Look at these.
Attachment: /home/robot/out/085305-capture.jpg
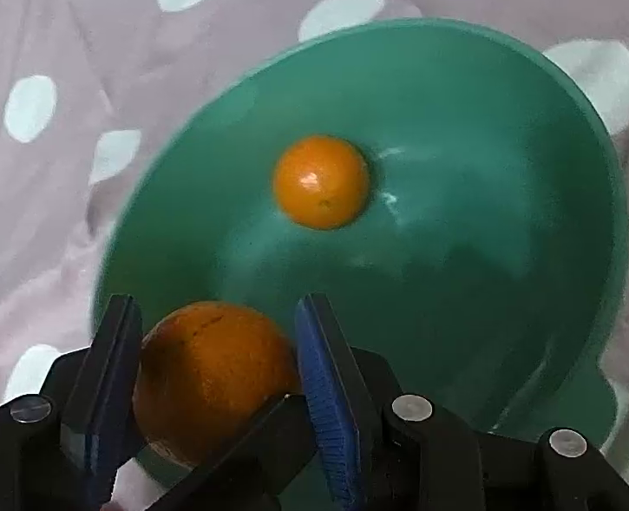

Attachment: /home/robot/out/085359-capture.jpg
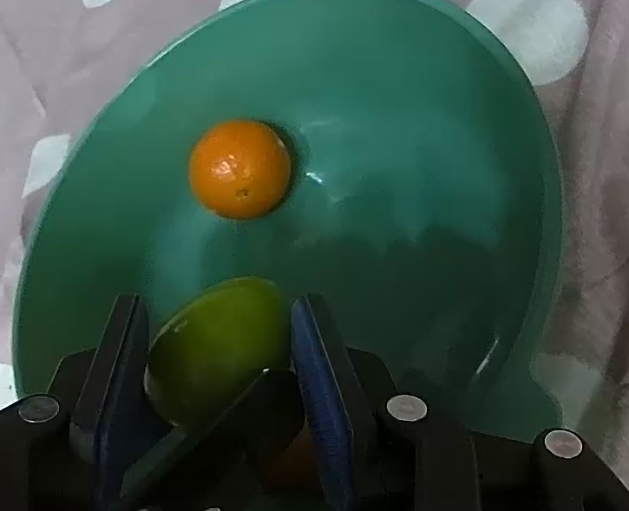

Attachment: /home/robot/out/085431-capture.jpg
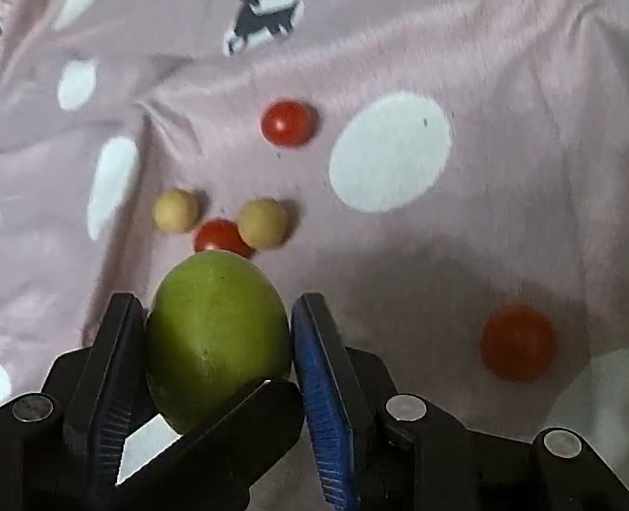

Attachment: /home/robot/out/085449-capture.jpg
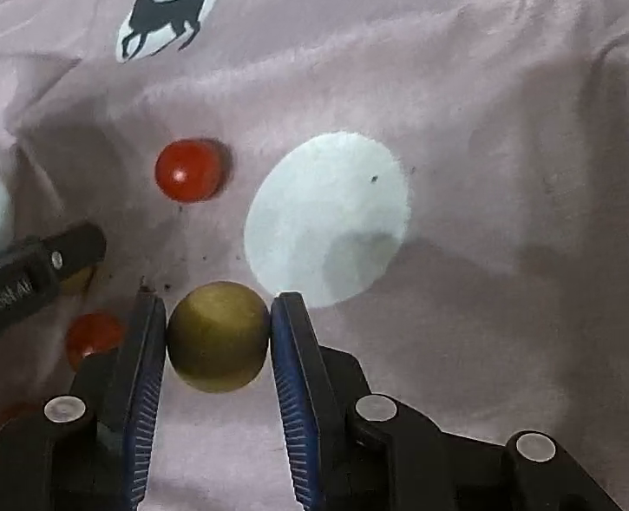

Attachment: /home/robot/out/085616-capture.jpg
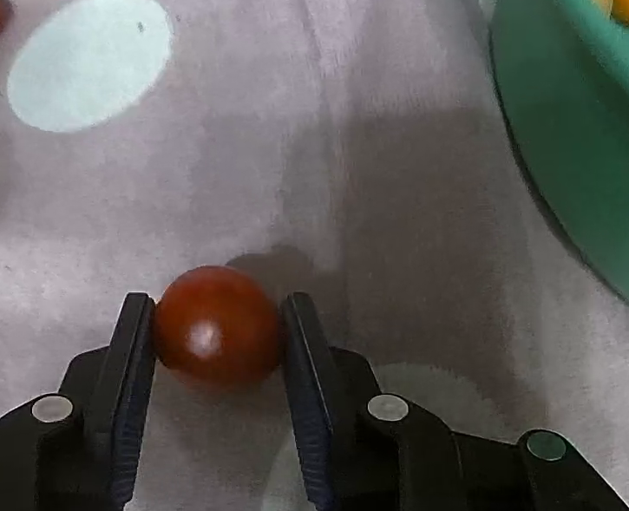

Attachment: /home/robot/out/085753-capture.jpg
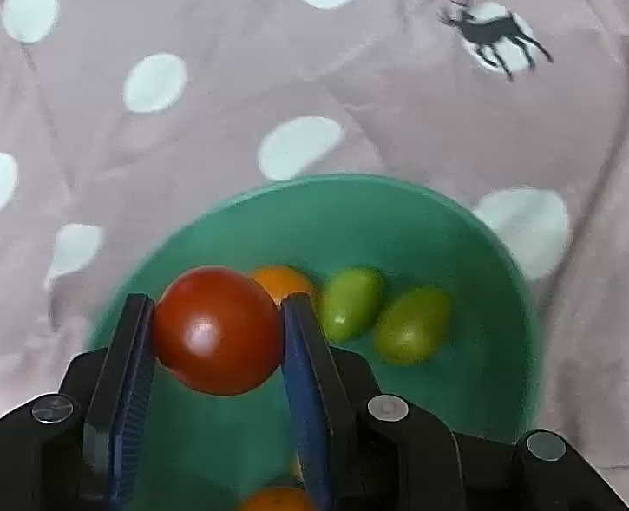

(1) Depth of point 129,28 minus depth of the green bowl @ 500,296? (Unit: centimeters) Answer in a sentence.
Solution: From the camera, point 129,28 is more distant than the green bowl @ 500,296 by 26.0 cm.
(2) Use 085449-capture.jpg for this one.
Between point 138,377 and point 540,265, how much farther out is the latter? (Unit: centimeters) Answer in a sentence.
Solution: The distance from the camera to point 540,265 exceeds that to point 138,377 by 7.3 cm.
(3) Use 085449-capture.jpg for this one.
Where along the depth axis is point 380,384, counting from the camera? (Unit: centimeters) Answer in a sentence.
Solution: From the look of it, point 380,384 is 17.7 cm from the camera.
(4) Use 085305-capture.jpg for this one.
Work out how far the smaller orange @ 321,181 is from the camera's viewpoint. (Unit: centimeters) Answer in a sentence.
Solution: Relative to the camera, the smaller orange @ 321,181 sits at a depth of 24.8 cm.
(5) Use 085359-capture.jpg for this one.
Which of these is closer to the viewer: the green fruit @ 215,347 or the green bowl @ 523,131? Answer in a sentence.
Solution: Of the green fruit @ 215,347 and the green bowl @ 523,131, nearest the camera position is the green fruit.
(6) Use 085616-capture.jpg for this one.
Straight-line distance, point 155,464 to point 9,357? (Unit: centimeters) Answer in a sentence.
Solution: The estimated distance from point 9,357 to point 155,464 is 5.4 cm.
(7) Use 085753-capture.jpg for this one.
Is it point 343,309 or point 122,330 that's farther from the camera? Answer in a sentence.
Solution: Comparing how far point 343,309 and point 122,330 are from the camera, the farther is point 343,309.
